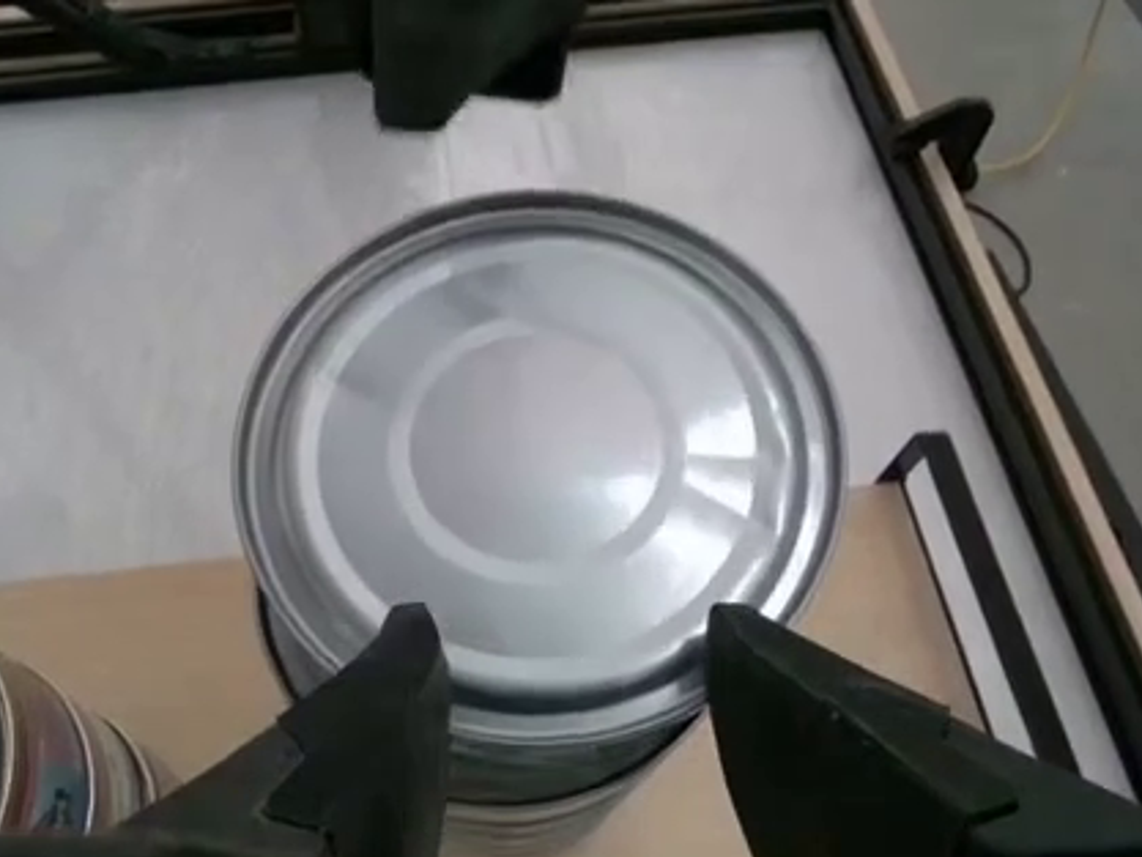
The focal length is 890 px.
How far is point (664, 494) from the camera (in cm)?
12.0
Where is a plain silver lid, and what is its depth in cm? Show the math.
Location: (540, 447)
Opposite edges: (280, 329), (803, 600)
Size in the image = sqrt((803 - 280)^2 + (600 - 329)^2) = 589 px
Actual size: about 8.4 cm
Depth = focal length * actual size / size in the image = 890 * 8.4 / 589 = 12.7 cm
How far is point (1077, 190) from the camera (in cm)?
175.8
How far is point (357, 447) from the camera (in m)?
0.125
